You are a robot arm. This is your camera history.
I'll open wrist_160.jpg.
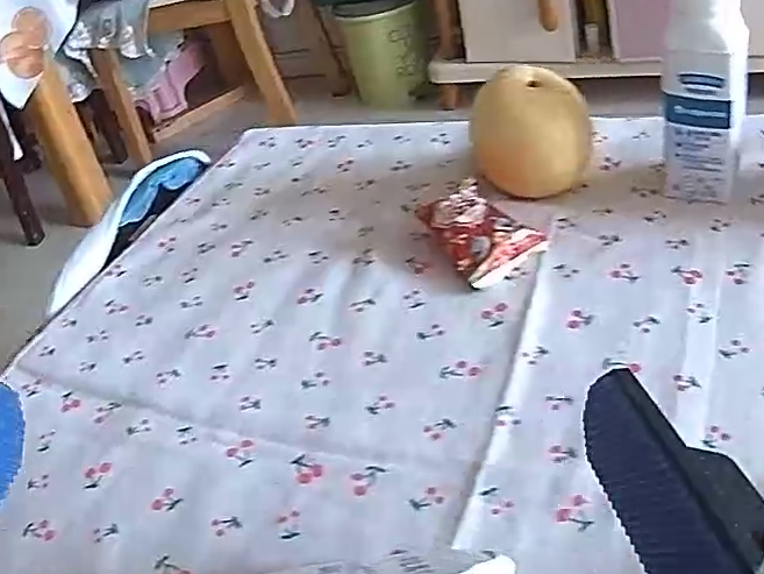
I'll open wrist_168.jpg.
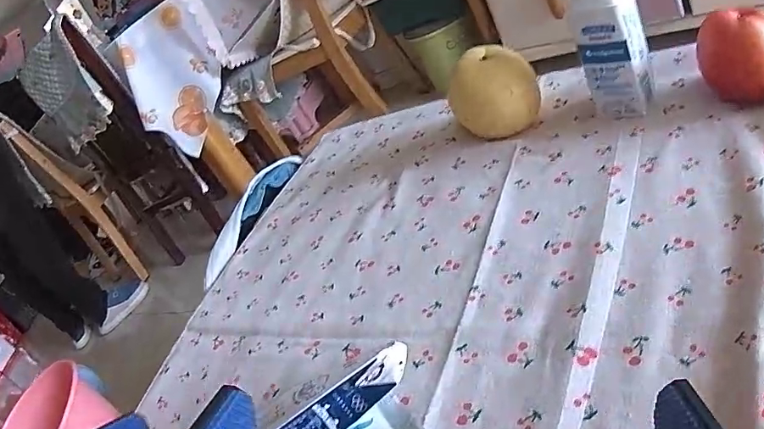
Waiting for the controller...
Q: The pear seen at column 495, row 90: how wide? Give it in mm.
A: 78mm.
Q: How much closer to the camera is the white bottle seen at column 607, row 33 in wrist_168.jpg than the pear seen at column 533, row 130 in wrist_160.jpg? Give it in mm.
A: 57mm.
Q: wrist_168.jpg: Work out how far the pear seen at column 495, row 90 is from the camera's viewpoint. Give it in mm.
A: 413mm.
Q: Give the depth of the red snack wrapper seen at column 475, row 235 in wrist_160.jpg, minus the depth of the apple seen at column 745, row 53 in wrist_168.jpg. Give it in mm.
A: 79mm.
